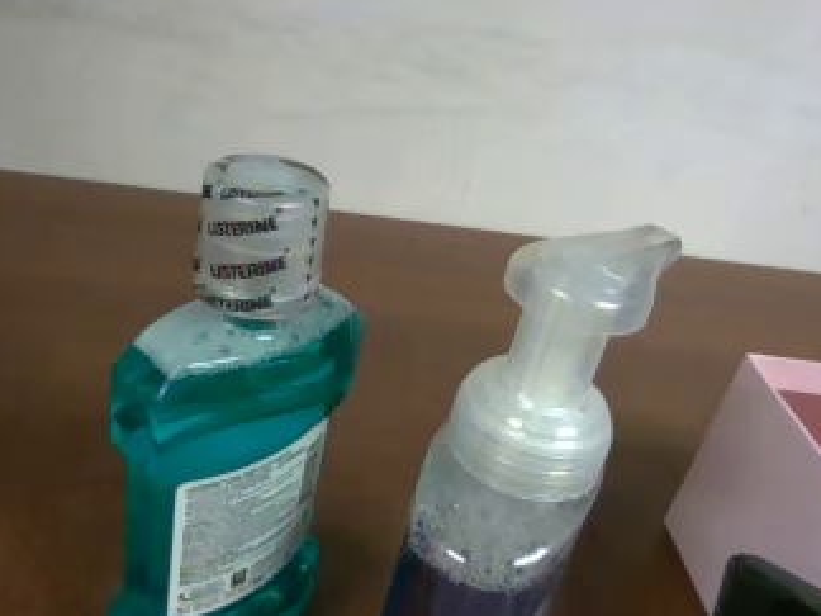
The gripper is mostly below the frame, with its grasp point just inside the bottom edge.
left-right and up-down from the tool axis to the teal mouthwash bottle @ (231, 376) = left by 2.2 centimetres / down by 3.2 centimetres
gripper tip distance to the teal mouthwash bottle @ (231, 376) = 11.2 centimetres
